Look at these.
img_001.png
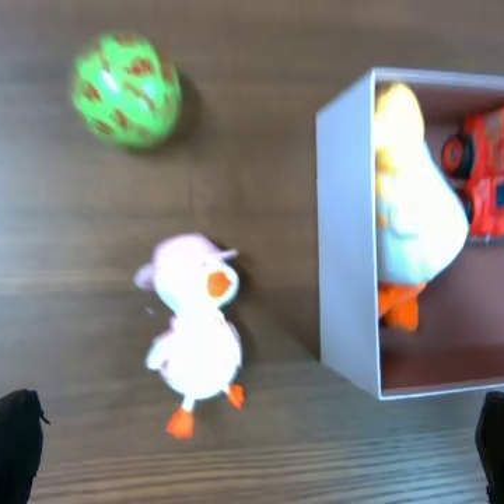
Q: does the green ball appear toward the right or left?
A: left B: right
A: A
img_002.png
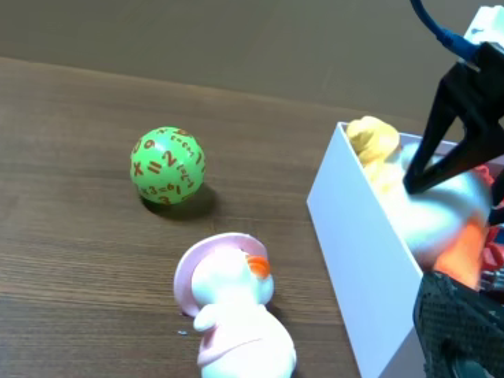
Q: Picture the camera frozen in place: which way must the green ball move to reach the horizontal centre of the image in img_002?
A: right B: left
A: A
